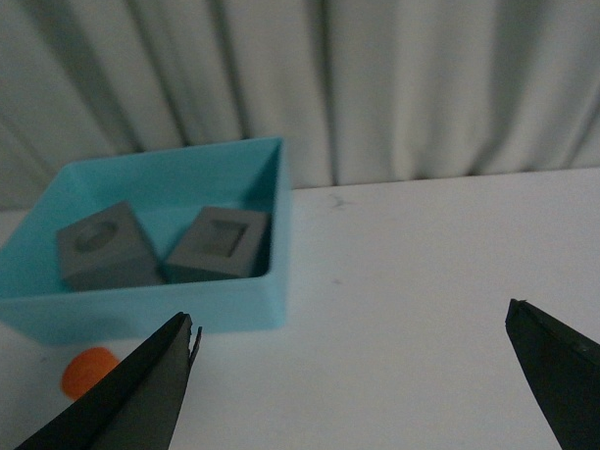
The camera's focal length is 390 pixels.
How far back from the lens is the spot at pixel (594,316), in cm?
38.0 centimetres from the camera.
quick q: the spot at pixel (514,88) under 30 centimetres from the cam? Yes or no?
no
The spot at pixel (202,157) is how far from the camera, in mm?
About 531 millimetres.
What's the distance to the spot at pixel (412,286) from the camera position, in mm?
435 millimetres from the camera.
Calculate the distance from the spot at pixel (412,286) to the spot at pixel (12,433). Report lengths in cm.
approx 43.9 centimetres
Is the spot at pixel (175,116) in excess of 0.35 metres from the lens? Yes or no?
yes
